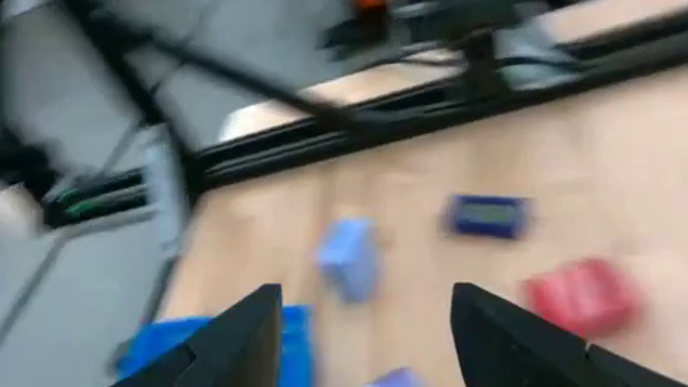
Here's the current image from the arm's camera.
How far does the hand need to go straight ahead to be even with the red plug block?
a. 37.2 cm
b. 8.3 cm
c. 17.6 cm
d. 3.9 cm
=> c
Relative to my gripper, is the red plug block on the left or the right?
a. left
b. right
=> b
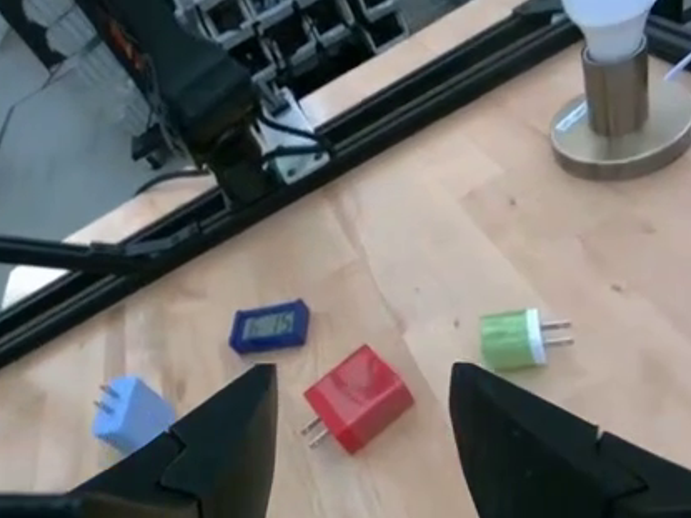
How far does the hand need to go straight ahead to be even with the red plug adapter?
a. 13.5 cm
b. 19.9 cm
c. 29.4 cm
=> b
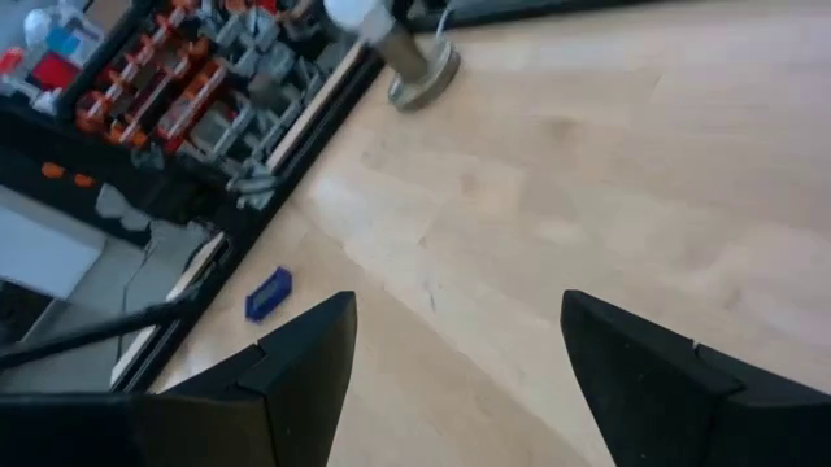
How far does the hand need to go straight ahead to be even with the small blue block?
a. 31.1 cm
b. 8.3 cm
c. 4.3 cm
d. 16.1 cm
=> a
